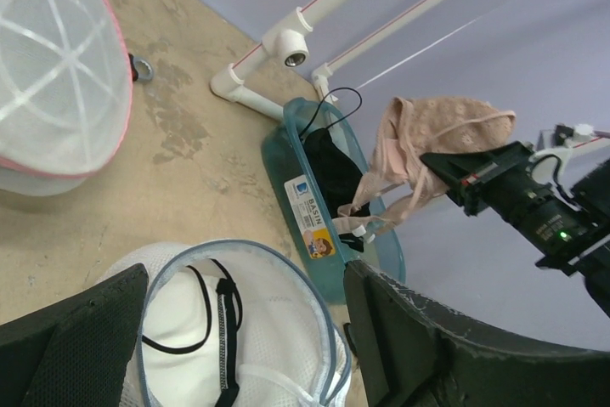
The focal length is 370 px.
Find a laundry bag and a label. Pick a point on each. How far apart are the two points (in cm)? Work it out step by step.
Laundry bag: pixel (18, 75), depth ≈ 21.2 cm
Label: pixel (301, 198), depth ≈ 54.7 cm
Gap across the image ≈ 20.5 cm
Depth gap = 54.7 - 21.2 = 33.5 cm
Distance = √(gap across the image² + depth gap²) = √(20.5² + 33.5²) = 39.3 cm
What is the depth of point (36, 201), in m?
0.304
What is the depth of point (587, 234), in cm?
37.9
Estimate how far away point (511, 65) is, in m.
0.751
